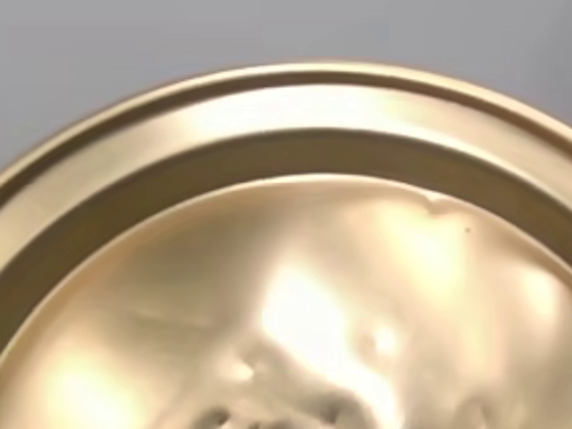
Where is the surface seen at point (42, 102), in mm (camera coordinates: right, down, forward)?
(-111, -51, 382)

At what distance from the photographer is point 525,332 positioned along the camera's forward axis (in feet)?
0.457

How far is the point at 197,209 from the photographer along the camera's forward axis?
0.500 ft

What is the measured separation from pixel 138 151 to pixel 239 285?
3.1 cm

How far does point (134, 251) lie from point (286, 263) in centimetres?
2.9

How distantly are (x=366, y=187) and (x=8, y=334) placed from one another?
7.2 centimetres

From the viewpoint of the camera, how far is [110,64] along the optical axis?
38.7cm

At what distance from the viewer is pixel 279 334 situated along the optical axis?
0.477 ft

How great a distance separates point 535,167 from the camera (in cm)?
13.6

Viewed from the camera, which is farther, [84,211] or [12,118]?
[12,118]

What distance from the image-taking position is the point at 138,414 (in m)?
0.147

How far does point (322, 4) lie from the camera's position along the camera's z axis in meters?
0.416

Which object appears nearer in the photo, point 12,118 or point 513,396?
point 513,396

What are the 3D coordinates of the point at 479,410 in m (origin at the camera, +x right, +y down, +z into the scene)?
(0.036, 0.036, 0.138)

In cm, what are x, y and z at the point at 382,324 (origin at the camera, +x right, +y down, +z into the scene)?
(1.8, 2.1, 14.3)

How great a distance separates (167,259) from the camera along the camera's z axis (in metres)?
0.151

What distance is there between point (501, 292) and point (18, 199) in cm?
9.0

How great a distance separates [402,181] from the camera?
147mm

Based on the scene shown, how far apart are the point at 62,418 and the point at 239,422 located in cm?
3.3

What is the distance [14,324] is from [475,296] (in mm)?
86
